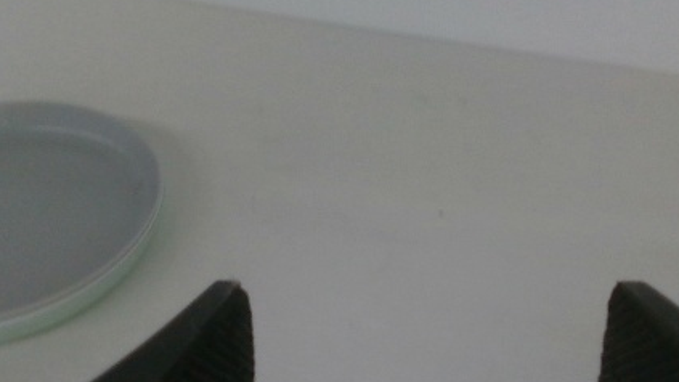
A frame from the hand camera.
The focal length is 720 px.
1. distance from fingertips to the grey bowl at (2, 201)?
411 mm
